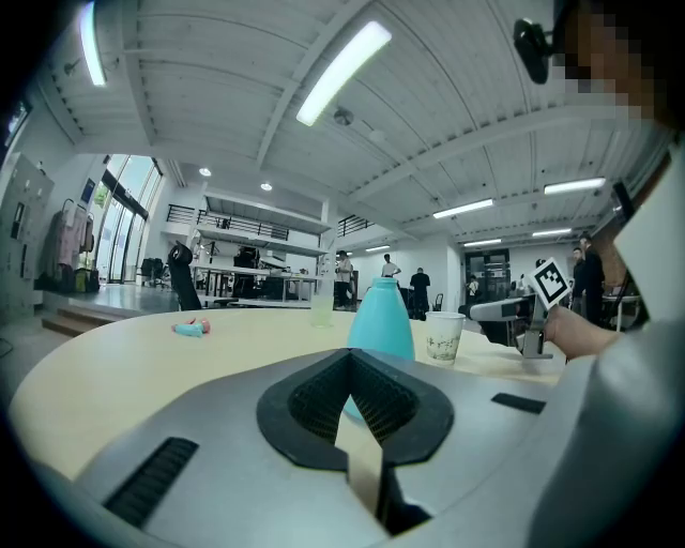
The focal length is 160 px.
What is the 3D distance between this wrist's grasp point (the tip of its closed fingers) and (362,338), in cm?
4.3

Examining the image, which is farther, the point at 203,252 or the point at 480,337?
the point at 203,252

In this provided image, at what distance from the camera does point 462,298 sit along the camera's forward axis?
16.862 feet

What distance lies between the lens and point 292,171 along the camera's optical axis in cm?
264.2

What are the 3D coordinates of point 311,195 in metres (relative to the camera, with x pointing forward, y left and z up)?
(3.002, 0.646, 1.541)

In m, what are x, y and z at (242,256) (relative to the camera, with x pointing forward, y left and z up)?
(2.682, 1.879, 0.300)

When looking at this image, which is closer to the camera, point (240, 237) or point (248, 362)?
point (248, 362)

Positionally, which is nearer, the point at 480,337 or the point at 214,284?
the point at 480,337

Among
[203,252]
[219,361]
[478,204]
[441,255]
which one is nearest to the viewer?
[219,361]

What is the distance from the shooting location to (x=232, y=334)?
1.055 feet

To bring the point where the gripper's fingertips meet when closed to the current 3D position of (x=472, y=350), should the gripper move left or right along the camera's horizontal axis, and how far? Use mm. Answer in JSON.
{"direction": "right", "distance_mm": 267}

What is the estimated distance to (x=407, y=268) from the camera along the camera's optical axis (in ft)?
16.677

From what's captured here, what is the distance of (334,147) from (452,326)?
269.2 cm

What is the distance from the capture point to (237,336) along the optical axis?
12.33 inches

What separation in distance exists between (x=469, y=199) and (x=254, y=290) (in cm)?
470.9

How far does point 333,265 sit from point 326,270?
14.7 cm

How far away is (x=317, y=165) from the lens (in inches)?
97.19

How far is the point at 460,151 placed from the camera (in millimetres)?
1570

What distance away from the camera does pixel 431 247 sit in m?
4.681

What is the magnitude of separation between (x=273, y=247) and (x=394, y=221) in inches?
130.88

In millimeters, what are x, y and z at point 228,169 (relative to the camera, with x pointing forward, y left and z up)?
(2128, 1977, 1760)

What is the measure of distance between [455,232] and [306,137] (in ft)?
16.248

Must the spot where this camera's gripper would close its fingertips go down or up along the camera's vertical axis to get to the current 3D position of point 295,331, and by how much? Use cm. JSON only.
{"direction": "down", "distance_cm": 11.1}

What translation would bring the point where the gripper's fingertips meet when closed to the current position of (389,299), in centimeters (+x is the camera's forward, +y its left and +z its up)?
(4.6, -3.6, 2.7)

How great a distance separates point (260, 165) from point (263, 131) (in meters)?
0.583

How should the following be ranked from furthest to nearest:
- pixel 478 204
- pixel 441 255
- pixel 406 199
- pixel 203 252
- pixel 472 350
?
1. pixel 441 255
2. pixel 406 199
3. pixel 478 204
4. pixel 203 252
5. pixel 472 350

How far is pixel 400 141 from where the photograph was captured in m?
1.826
